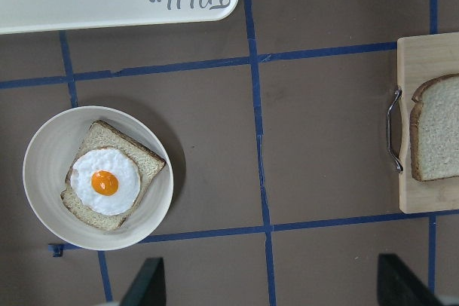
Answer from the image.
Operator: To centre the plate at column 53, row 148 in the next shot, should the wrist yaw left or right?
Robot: Left.
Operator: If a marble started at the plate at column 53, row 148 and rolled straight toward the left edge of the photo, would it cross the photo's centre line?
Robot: No.
